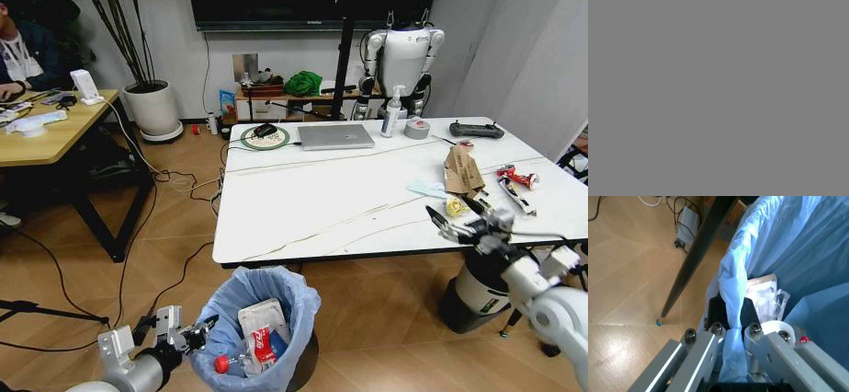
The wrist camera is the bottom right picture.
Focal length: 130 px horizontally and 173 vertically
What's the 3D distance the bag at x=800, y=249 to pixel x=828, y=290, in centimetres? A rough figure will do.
6 centimetres
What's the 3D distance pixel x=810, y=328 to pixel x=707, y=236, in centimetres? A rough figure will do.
27 centimetres
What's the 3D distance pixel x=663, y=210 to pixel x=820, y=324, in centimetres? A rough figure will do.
108 centimetres
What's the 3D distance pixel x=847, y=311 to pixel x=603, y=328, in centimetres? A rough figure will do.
86 centimetres
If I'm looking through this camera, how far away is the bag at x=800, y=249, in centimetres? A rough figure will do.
20 centimetres
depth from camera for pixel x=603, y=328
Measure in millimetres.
628 millimetres
